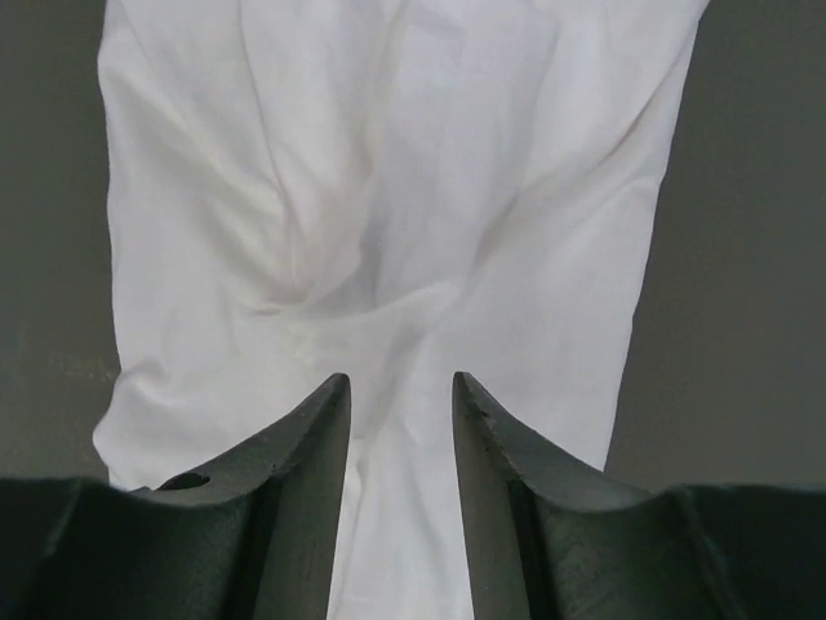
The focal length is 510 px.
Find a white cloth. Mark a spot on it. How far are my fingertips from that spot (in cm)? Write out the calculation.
Where the fingertips would meet: pixel (400, 383), depth ≈ 14.9 cm
White cloth: pixel (396, 194), depth ≈ 20.6 cm
Forward = object depth − fingertip depth = 20.6 − 14.9 = 5.7 cm
Right of the fingertips ≈ -0.3 cm
Down from the fingertips ≈ -6.9 cm
Total distance = √(forward² + right² + down²) = √(5.7² + (-0.3)² + (-6.9)²) = 9.0 cm
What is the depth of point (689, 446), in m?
0.229
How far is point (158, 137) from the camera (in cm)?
19.3
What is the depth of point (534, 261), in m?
0.214
